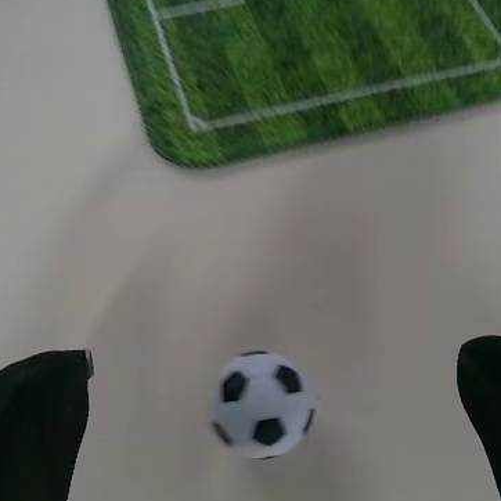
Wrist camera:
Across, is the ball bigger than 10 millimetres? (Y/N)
Y
